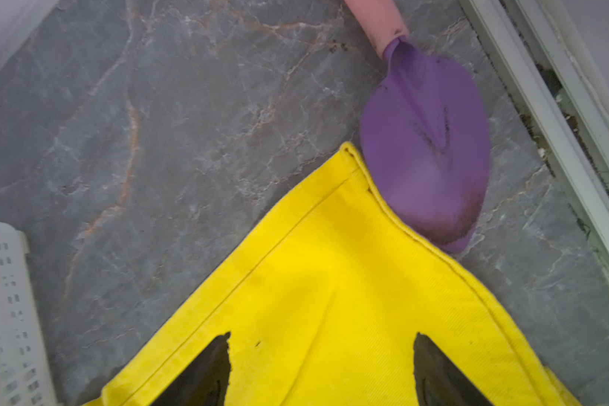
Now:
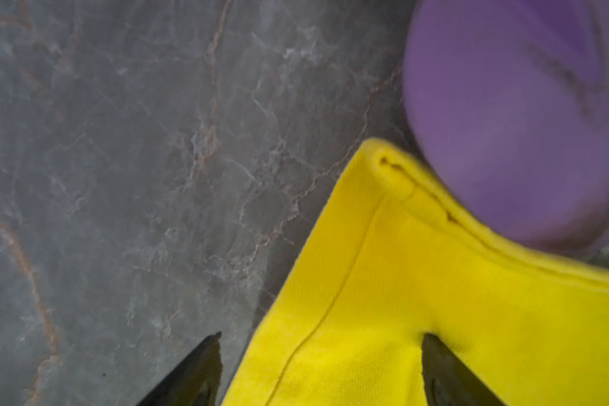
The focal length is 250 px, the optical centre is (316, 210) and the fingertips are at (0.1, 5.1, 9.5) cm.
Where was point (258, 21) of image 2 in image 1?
[316, 69]
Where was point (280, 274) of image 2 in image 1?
[274, 201]
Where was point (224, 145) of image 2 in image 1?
[276, 120]
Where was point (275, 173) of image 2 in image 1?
[296, 145]
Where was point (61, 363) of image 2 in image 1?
[120, 213]
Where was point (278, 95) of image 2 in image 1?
[313, 107]
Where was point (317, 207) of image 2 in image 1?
[310, 171]
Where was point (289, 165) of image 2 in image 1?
[305, 144]
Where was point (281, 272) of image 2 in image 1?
[278, 203]
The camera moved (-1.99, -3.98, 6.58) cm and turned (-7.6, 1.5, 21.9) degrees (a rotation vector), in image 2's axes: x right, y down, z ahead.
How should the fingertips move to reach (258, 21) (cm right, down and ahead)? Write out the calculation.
Match in image 1: (316, 69)
Lens distortion: small, but non-square pixels can throw off triangulation
Depth by eye: about 8.2 cm
Right of the camera: about -1.9 cm
Down from the camera: about -5.8 cm
From the fingertips = (right, down, depth) - fingertips = (-1.9, -5.8, 8.2) - (0.1, 5.1, 9.5) = (-2.0, -10.9, -1.3) cm
Would closing now pinch that exact spot? no
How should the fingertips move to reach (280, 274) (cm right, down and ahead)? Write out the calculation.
Match in image 1: (274, 201)
Lens distortion: small
Without the rotation = (274, 201) rotated by (7.6, -1.5, -21.9) degrees = (260, 186)
Parallax in y = 186 - 274 = -88 px
Pixels from centre = 186 - 210 = -24 px
Depth = (focal length * move down - pixels from centre * move ahead) / parallax = (250 * (-3.98) - (-24) * 6.58) / (-88) = (-995 - (-157.92)) / (-88) = -837.08 / (-88) = 9.5 cm
Right of the camera = (x - centre x) * depth / focal length = (280 - 316) * 9.5 / 250 = -1.4 cm
Down from the camera = (y - centre y) * depth / focal length = (274 - 210) * 9.5 / 250 = 2.4 cm
From the fingertips = (right, down, depth) - fingertips = (-1.4, 2.4, 9.5) - (0.1, 5.1, 9.5) = (-1.5, -2.7, 0.0) cm
Would closing now pinch that exact spot? no
